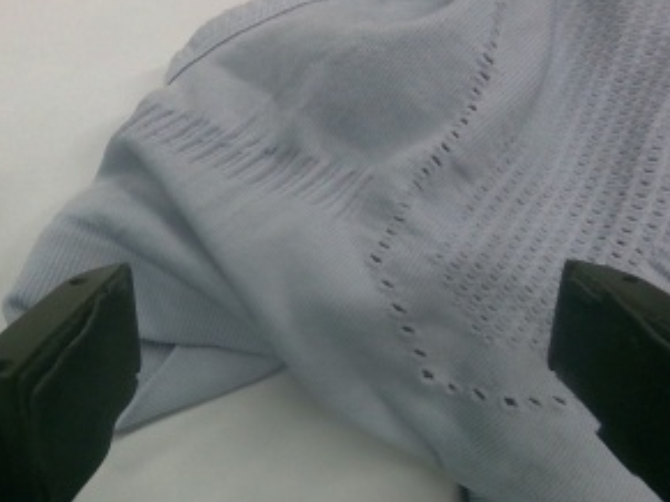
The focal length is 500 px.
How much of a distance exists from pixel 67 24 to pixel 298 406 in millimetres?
200

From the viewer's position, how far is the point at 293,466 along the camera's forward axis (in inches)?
6.24

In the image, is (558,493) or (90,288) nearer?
(90,288)

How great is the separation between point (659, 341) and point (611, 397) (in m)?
0.012

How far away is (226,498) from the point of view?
150mm

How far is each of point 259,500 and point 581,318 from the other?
0.374 feet

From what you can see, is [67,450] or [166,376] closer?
[67,450]

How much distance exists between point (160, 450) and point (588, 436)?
0.120 metres

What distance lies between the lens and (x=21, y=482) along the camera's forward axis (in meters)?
0.060

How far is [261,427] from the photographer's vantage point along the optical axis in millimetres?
162

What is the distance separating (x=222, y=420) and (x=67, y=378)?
100 mm

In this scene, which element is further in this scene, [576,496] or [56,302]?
[576,496]

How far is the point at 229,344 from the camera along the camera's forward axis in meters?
0.157

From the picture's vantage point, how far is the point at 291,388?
0.555ft

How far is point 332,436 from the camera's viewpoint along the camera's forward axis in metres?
0.165

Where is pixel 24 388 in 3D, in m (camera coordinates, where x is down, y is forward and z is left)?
(0.017, 0.059, 0.039)

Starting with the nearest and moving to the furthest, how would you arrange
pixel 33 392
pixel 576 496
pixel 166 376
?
pixel 33 392, pixel 576 496, pixel 166 376

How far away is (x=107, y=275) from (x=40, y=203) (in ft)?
0.408

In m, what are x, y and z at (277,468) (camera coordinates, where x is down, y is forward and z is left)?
(0.069, 0.157, 0.019)

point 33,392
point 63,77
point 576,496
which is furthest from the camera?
point 63,77

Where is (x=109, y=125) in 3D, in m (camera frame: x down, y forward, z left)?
(-0.052, 0.202, 0.094)

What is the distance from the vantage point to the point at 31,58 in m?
0.209

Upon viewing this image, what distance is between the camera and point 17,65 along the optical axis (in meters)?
0.206
